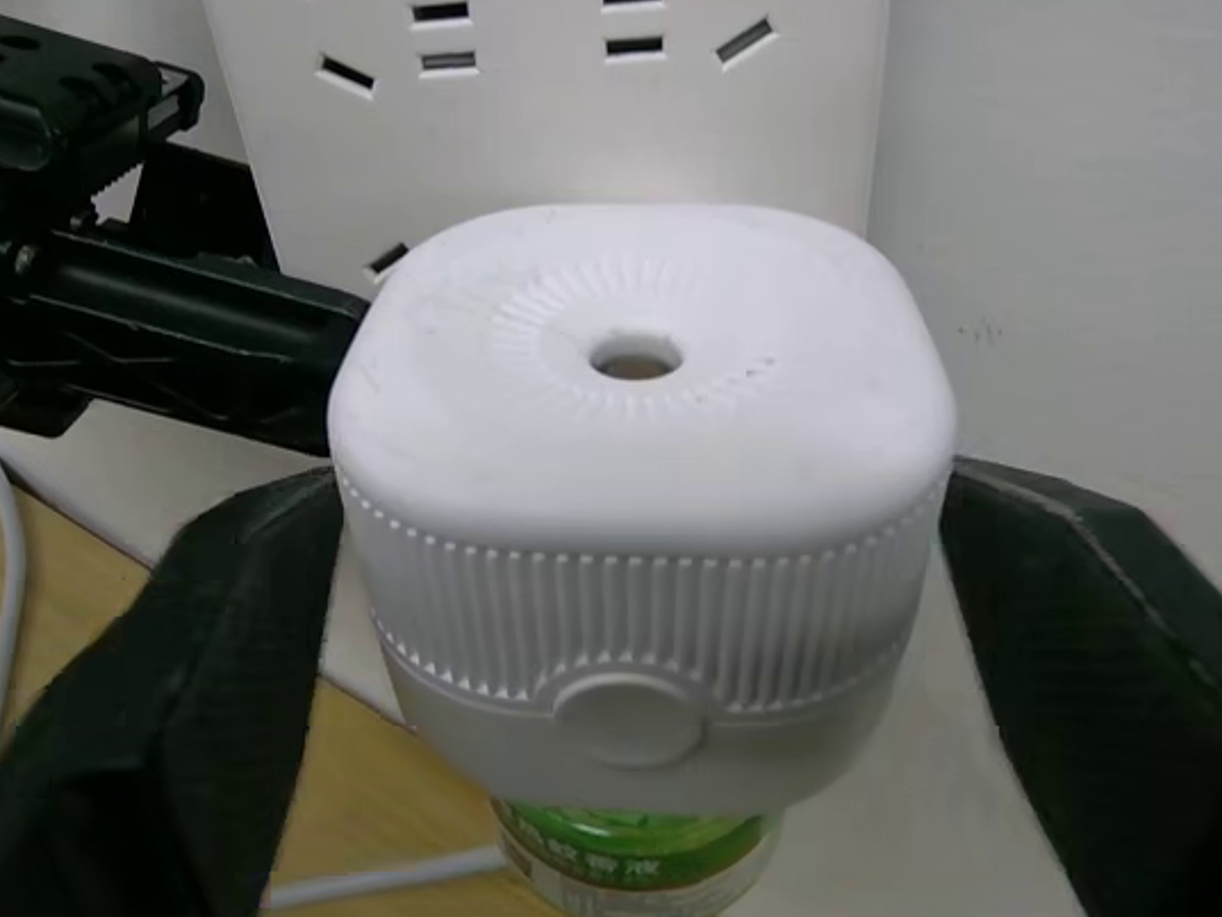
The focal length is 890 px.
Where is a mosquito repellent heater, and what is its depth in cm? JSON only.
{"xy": [640, 444], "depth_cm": 7.6}
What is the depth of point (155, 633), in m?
0.066
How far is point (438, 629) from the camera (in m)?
0.081
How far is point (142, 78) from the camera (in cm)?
13.8
